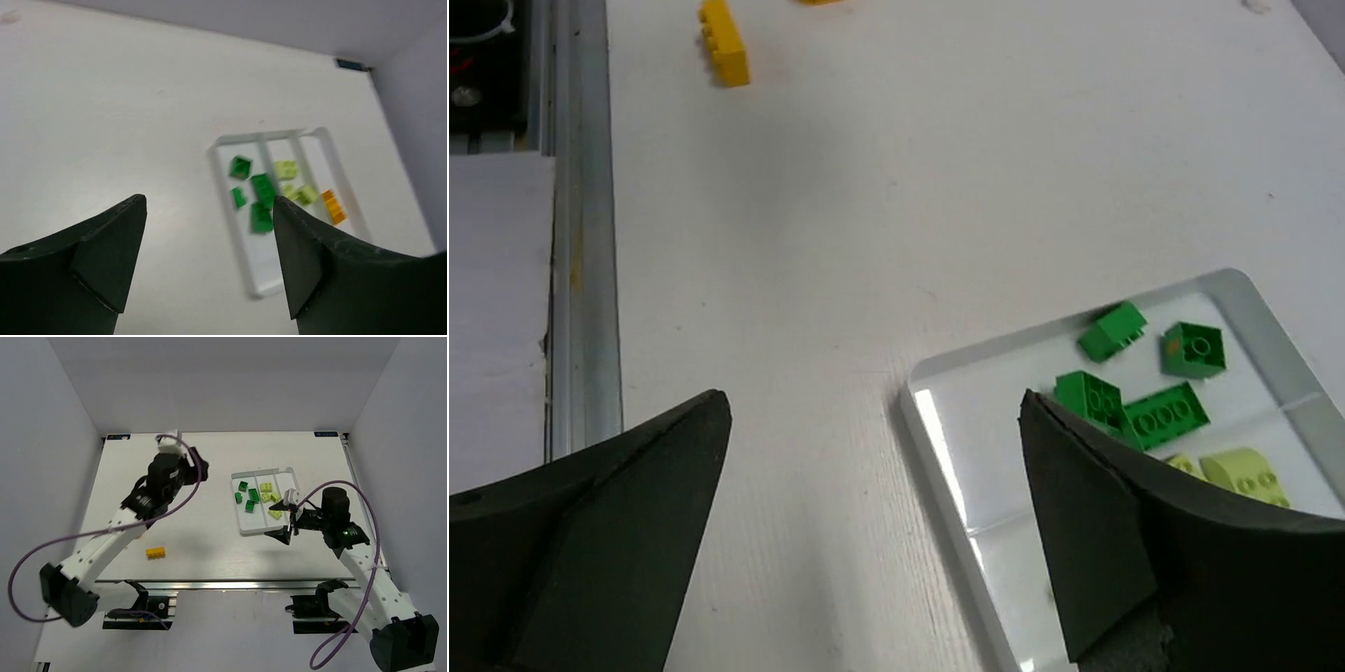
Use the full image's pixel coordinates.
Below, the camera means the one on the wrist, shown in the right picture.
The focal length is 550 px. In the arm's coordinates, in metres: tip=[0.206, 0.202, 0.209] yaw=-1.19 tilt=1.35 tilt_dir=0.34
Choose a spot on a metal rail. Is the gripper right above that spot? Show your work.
Metal rail: pixel (583, 210)
Spot straight below the gripper: (837, 518)
Error right in the image: about -0.193 m
Error up in the image: about 0.209 m
Image right, in the arm's axes = (cos(yaw), sin(yaw)) = (cos(-1.19), sin(-1.19)) = (0.372, -0.928)
Image up, in the arm's axes = (-sin(yaw), cos(yaw)) = (0.928, 0.372)
Move = error right * image right + error up * image up = -0.193 * (0.372, -0.928) + 0.209 * (0.928, 0.372) = (0.122, 0.257) m
Goal = tip + move = (0.206, 0.202) + (0.122, 0.257) = (0.328, 0.459) m
Distance to move = sqrt(0.122^2 + 0.257^2) = 0.284 m
Lined up (within 0.02 m)? 0.284 >= 0.02, so no
